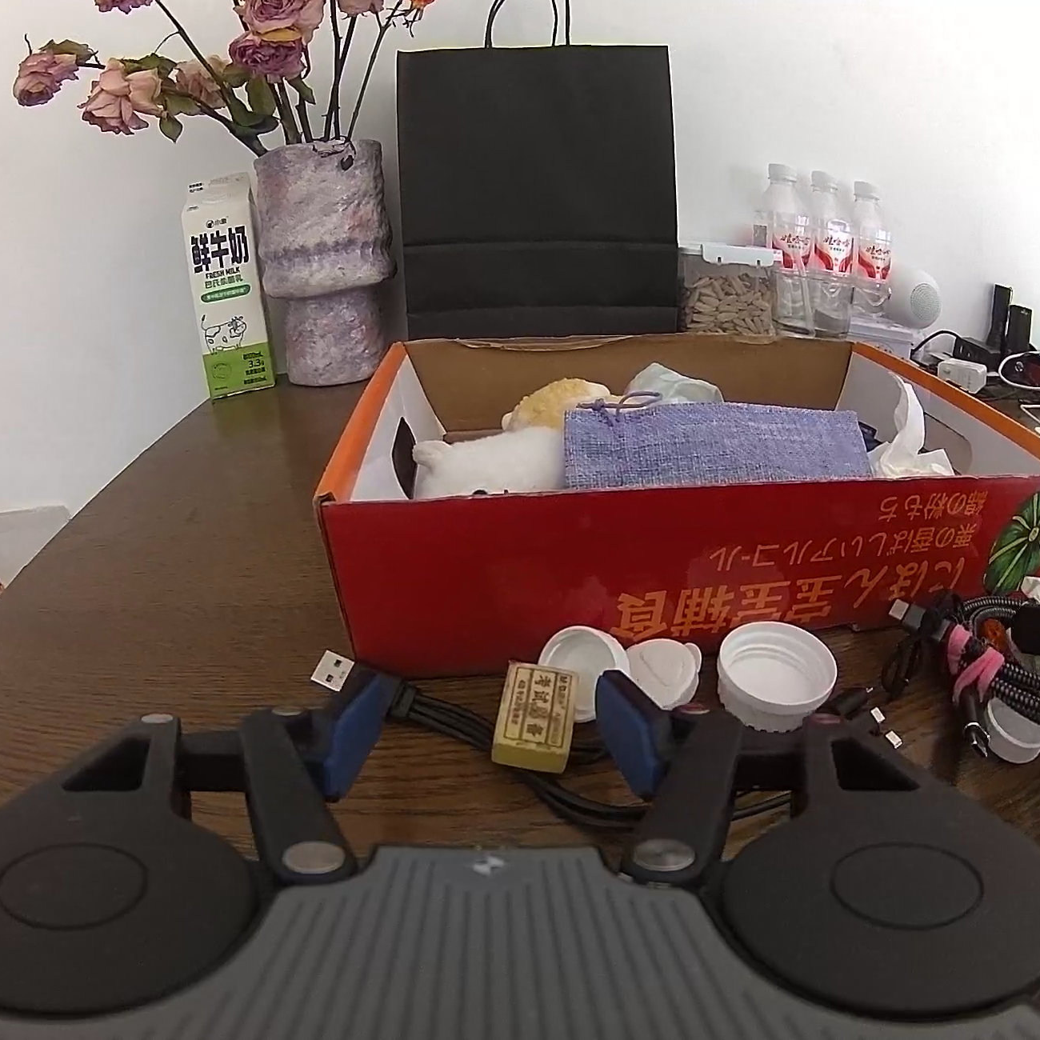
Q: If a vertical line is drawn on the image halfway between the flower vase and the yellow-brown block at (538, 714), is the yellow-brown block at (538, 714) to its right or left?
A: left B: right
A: B
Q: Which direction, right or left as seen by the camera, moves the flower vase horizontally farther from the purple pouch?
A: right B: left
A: B
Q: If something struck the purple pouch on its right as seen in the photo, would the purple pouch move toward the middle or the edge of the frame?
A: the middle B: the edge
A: A
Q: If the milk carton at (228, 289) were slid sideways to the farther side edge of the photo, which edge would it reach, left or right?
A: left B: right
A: B
